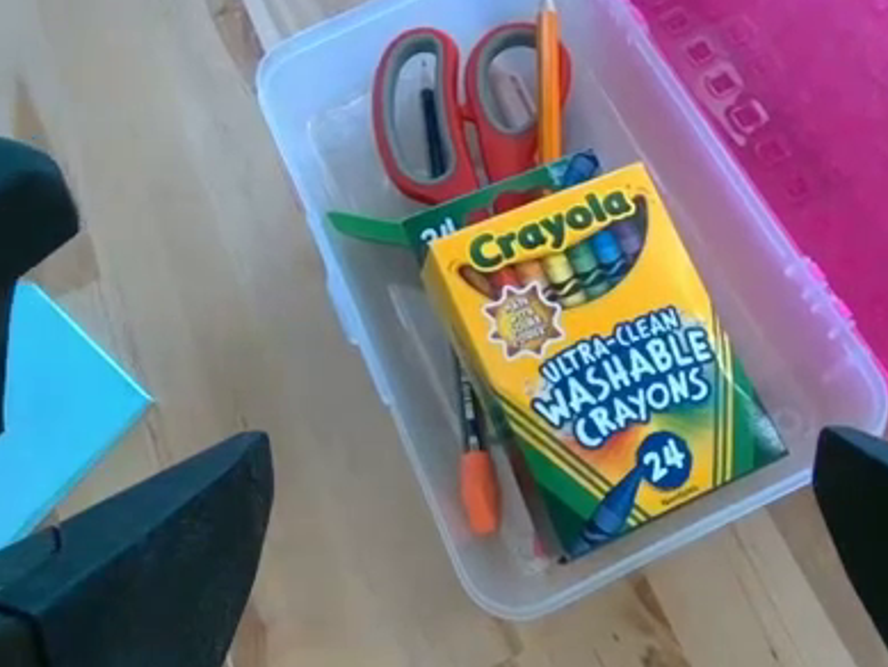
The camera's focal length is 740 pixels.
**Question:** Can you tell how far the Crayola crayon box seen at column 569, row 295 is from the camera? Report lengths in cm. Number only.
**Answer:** 20.8

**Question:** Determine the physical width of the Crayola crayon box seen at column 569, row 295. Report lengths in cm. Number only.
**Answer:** 7.1

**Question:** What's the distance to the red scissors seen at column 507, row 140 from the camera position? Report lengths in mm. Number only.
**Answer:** 259

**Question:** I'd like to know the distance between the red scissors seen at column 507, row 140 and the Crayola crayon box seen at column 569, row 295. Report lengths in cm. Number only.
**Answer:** 7.8

